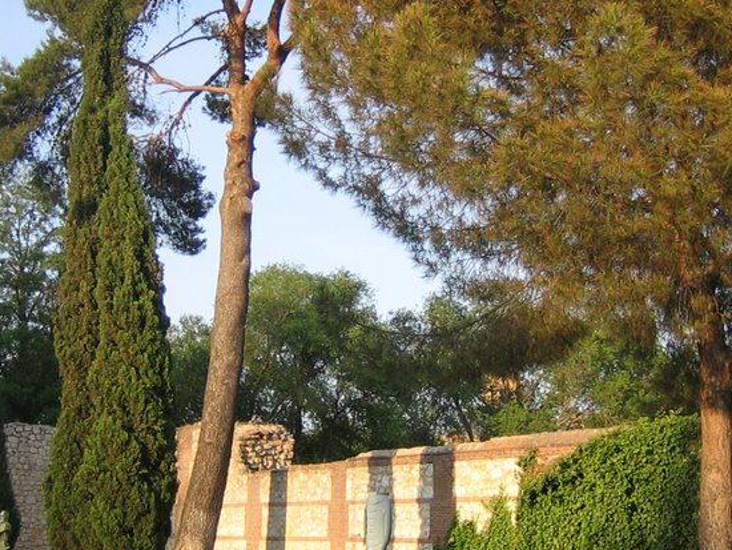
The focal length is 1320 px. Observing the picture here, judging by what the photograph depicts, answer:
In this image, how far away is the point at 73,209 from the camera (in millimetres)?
20428

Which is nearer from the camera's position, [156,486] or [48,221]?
[156,486]

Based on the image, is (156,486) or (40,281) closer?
(156,486)

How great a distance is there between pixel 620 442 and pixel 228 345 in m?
6.96

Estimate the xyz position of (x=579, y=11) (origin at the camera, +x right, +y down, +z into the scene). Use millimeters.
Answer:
(1925, -2374, 11845)

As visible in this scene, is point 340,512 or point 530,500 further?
point 340,512

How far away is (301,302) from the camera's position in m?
48.5

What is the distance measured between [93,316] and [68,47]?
6295mm

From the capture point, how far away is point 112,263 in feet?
65.2

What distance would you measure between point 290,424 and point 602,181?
3589 cm

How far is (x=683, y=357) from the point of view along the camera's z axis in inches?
612

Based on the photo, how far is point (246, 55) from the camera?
24.4 metres

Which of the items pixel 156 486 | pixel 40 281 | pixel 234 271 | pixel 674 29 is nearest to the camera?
pixel 674 29

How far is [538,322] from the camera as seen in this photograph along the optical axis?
13.7 metres

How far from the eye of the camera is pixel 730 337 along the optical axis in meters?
14.3

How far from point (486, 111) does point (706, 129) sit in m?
2.11

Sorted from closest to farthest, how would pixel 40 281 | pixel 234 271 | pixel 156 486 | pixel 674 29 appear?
pixel 674 29
pixel 156 486
pixel 234 271
pixel 40 281

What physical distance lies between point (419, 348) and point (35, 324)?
31.1m

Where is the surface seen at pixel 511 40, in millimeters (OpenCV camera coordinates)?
(1386, -2227, 12511)

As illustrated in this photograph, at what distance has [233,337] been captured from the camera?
74.1ft

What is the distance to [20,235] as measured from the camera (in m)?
46.9

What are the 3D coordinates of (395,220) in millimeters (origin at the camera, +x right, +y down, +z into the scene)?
(328, -596, 14393)

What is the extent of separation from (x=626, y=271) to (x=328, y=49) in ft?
13.1
